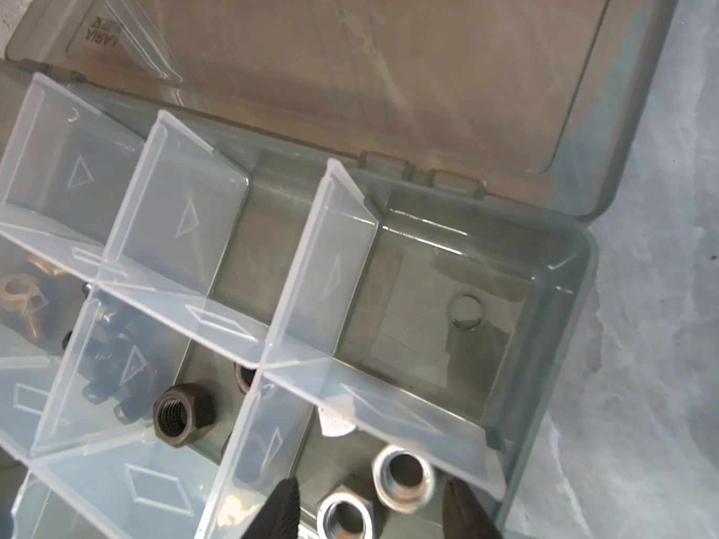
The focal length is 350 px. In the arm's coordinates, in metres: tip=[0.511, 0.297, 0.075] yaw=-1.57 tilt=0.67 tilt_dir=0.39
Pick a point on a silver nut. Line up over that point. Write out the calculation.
Silver nut: at (404, 477)
Going straight down, the gripper lands at: (400, 450)
Gap right in the picture ≈ 0.001 m
Gap up in the picture ≈ -0.010 m
Picture right, in the arm's axes = (cos(yaw), sin(yaw)) = (cos(-1.57), sin(-1.57)) = (0.001, -1.000)
Picture up, in the arm's axes = (-sin(yaw), cos(yaw)) = (1.000, 0.001)
Move = gap right × picture right + gap up × picture up = 0.001 × (0.001, -1.000) + (-0.010) × (1.000, 0.001) = (-0.010, -0.001) m
New position = tip + move = (0.511, 0.297) + (-0.010, -0.001) = (0.501, 0.296) m
Length of the move = √((-0.010)² + (-0.001)²) = 0.010 m
Lined up already (within 0.02 m)? 0.010 < 0.02, so yes
